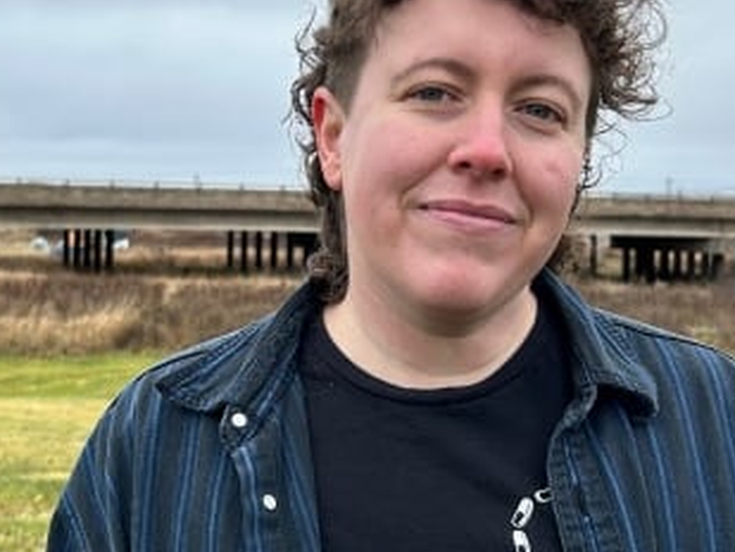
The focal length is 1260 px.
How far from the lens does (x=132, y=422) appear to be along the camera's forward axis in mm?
2245

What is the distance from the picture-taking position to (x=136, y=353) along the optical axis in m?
25.8

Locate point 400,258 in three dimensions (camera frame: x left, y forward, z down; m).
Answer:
(-0.06, 2.14, -0.03)

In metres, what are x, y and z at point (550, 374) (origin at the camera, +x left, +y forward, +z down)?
(-0.32, 2.26, 0.18)

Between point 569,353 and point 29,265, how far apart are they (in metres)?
61.6

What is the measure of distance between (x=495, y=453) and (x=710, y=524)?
14.7 inches

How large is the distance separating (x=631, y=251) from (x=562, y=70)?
256 ft

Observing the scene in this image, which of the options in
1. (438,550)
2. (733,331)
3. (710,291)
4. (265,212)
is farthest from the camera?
(265,212)

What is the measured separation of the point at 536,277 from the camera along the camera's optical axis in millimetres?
2451

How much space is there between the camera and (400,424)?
7.17ft

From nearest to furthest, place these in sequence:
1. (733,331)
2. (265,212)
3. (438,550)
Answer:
(438,550) → (733,331) → (265,212)

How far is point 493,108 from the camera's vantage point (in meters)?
2.14

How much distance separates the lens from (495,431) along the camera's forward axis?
2185 millimetres

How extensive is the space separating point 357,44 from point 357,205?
1.01ft

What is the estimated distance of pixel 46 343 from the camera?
25763 mm

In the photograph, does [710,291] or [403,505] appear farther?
[710,291]

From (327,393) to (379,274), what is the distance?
0.24 m

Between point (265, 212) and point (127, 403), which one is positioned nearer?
point (127, 403)

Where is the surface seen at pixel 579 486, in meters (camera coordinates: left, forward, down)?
(-0.35, 2.12, 0.35)

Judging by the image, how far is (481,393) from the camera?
2209mm

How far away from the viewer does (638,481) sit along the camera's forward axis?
215cm

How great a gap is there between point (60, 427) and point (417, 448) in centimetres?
1316
